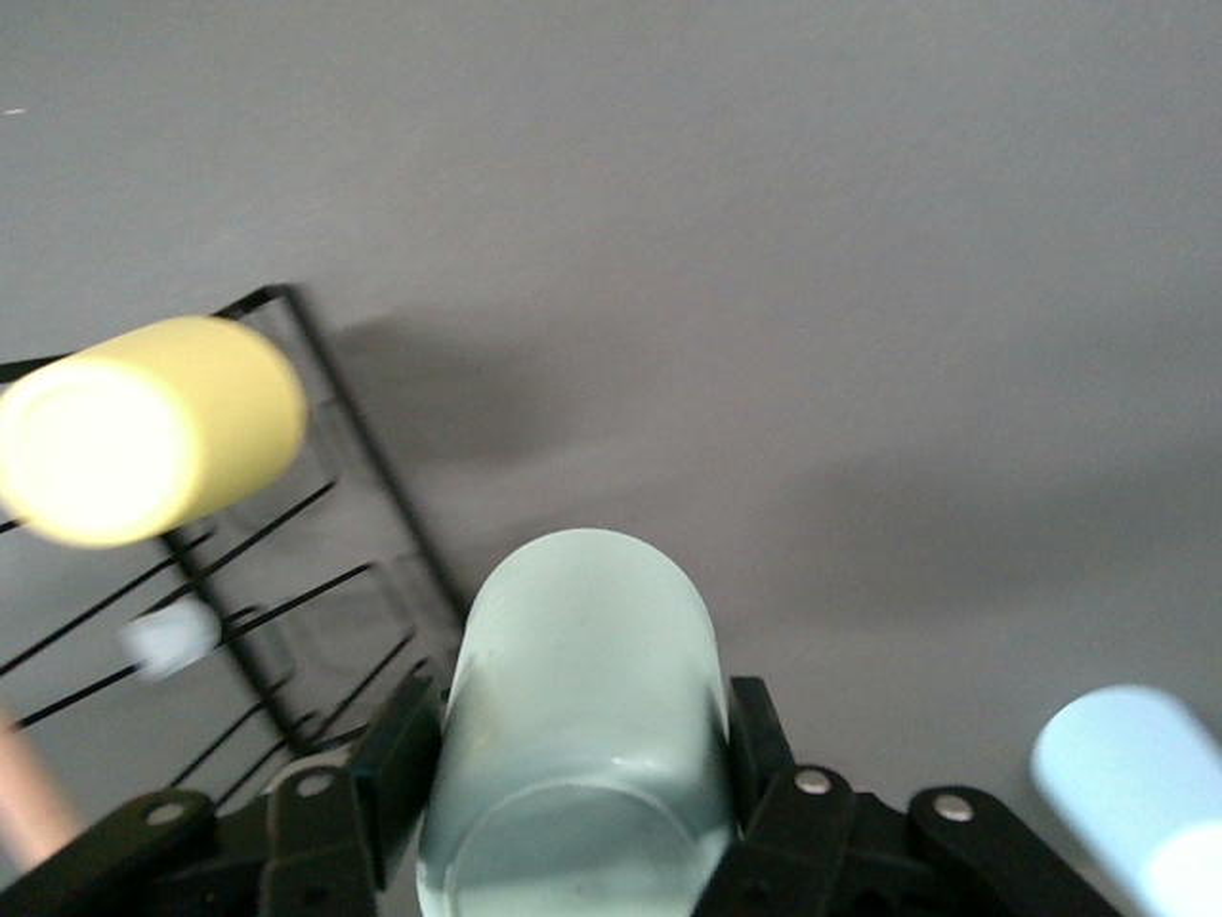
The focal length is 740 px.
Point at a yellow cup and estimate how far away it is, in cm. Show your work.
Position in the image: (146, 430)
Opposite edges: (109, 340), (183, 522)
Span in pixels = sqrt((183 - 109)^2 + (522 - 340)^2) = 196 px
Physical span: about 5.8 cm
Depth = focal length * physical span / span in pixels = 740 * 5.8 / 196 = 21.9 cm
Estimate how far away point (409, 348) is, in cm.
35.6
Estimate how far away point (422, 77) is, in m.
0.324
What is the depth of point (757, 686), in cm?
15.1
